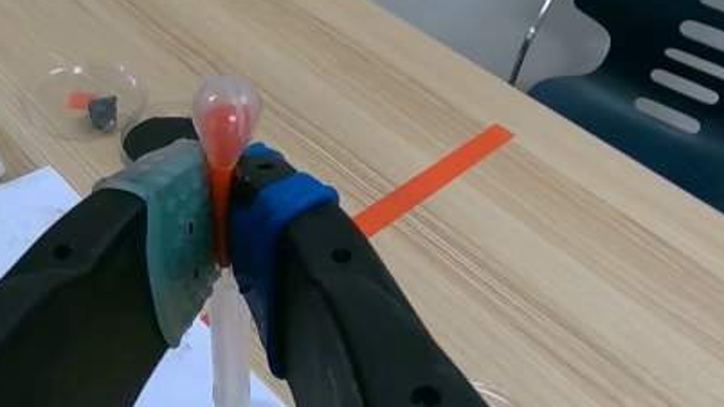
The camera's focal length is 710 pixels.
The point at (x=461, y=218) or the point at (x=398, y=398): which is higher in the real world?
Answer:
point at (x=398, y=398)
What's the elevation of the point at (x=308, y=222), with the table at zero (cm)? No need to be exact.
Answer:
28
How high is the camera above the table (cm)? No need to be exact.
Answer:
35
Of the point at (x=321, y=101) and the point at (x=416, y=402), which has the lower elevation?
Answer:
point at (x=321, y=101)
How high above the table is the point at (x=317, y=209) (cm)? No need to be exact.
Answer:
28
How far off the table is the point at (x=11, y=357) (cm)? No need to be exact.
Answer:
28
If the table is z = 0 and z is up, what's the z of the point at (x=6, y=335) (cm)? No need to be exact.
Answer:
28
